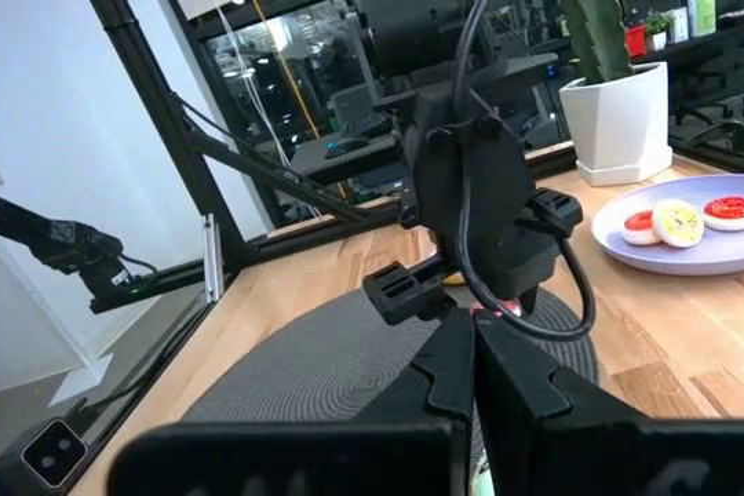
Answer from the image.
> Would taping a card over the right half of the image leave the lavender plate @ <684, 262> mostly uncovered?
No
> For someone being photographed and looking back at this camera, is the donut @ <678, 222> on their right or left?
Left
